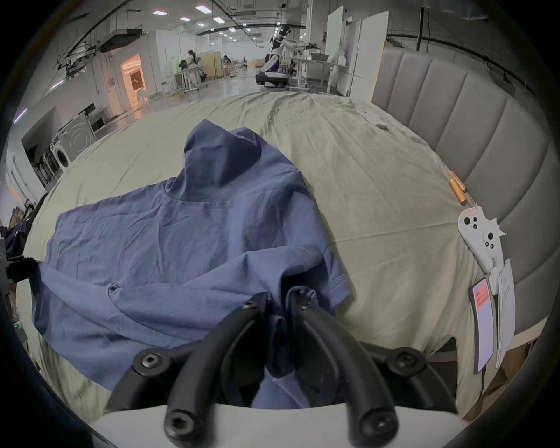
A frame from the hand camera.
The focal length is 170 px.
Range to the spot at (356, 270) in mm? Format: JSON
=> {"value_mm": 117}
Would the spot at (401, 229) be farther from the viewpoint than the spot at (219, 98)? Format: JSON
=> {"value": false}
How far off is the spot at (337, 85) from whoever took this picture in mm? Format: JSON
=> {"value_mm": 1899}
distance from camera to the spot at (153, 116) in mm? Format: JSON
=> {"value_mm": 496}
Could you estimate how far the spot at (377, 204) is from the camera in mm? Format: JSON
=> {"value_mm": 147}
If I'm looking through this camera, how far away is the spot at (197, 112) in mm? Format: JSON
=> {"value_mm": 351}
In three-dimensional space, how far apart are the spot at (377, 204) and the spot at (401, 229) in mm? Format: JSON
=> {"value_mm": 35}
